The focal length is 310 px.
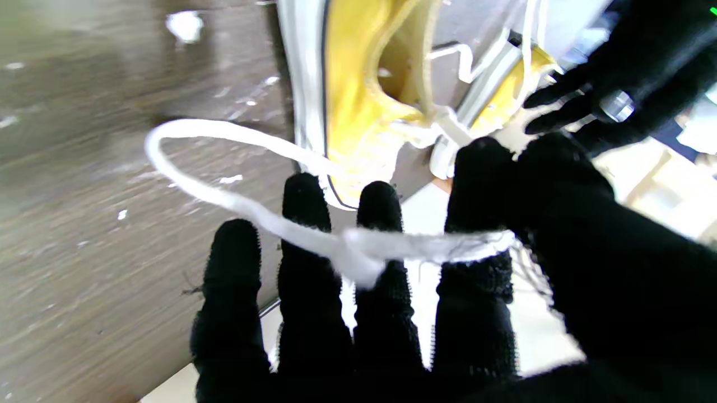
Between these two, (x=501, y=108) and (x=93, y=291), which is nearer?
(x=93, y=291)

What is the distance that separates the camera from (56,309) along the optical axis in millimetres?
175

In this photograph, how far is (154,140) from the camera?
5.89 inches

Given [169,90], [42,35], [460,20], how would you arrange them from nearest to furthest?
[42,35]
[169,90]
[460,20]

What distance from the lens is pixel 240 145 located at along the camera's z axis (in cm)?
19.5

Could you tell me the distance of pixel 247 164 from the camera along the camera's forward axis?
0.702 ft

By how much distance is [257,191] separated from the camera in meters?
0.245

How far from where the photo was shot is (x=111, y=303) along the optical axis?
0.675ft

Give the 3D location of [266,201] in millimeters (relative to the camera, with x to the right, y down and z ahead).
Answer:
(-77, -4, 266)

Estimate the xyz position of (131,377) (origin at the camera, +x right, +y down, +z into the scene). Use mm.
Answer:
(-224, 171, 301)

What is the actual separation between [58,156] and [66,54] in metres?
0.044

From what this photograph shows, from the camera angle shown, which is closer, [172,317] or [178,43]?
[178,43]

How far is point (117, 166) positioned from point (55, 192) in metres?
0.026

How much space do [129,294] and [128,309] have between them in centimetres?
2.1

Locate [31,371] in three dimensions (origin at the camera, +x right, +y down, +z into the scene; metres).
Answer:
(-0.210, 0.107, 0.192)

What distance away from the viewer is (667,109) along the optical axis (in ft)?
0.644

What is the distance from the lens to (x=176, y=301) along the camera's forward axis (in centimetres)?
26.7

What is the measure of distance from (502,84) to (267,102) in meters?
0.339

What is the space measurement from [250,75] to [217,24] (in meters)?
0.034

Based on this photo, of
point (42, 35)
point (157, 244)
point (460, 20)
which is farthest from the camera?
point (460, 20)

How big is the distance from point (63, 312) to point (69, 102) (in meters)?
0.139

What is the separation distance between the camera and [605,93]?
20.2 centimetres

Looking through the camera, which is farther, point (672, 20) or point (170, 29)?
point (672, 20)
